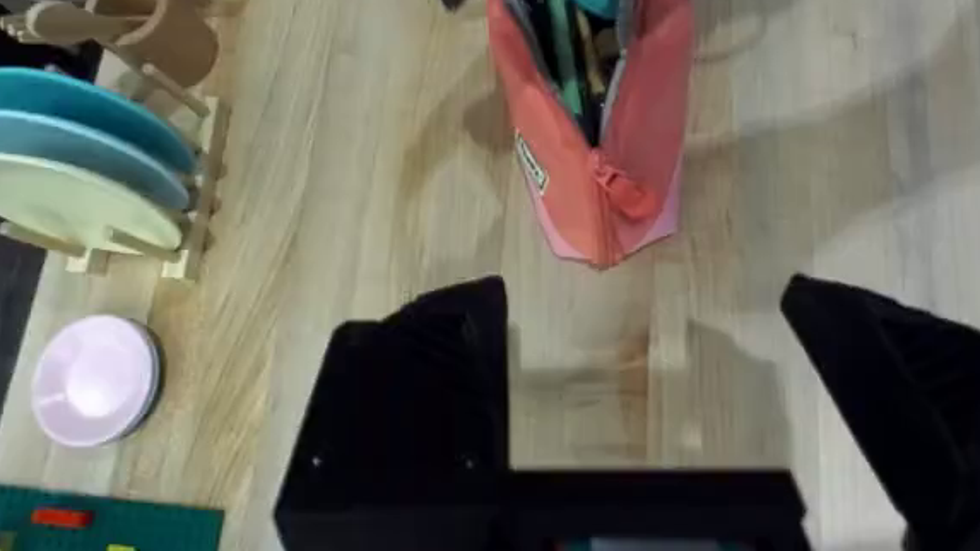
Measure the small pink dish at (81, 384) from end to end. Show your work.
Physical span ≈ 7.9 cm
Endpoints: (95, 315), (95, 445)
Span in the image = 445 − 315 = 130 px
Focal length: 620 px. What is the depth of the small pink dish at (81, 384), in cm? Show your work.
Distance from the camera = focal length × physical span ÷ span in the image = 620 × 7.9 ÷ 130 = 37.7 cm
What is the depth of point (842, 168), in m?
0.375
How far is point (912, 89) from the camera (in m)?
0.381
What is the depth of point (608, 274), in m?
0.376
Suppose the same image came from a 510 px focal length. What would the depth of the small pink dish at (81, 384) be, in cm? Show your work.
Distance from the camera = focal length × physical span ÷ span in the image = 510 × 7.9 ÷ 130 = 31.0 cm
